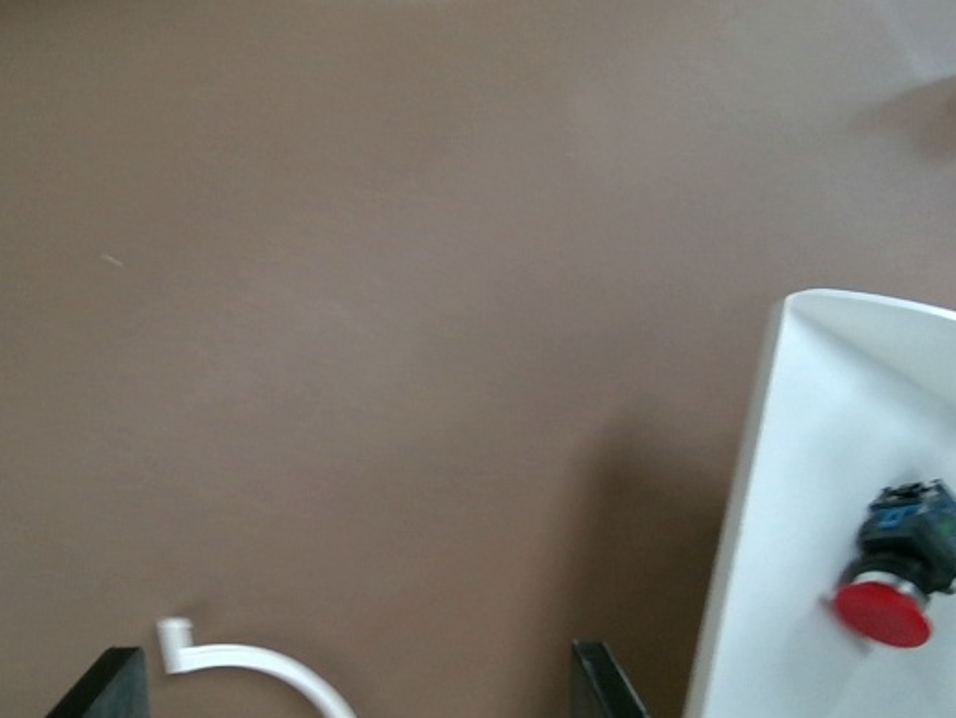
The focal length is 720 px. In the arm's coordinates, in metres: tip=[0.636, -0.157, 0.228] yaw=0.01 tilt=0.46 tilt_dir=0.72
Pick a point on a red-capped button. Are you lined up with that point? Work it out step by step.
Red-capped button: at (871, 607)
Going straight down, the gripper lands at: (234, 593)
Gap right in the picture ≈ 0.277 m
Gap up in the picture ≈ -0.009 m
Picture right, in the arm's axes = (cos(yaw), sin(yaw)) = (cos(0.01), sin(0.01)) = (1.000, 0.010)
Picture up, in the arm's axes = (-sin(yaw), cos(yaw)) = (-0.010, 1.000)
Move = gap right × picture right + gap up × picture up = 0.277 × (1.000, 0.010) + (-0.009) × (-0.010, 1.000) = (0.277, -0.006) m
Goal = tip + move = (0.636, -0.157) + (0.277, -0.006) = (0.913, -0.163) m
Distance to move = √(0.277² + (-0.006)²) = 0.277 m
Lined up (within 0.02 m)? 0.277 ≥ 0.02, so no
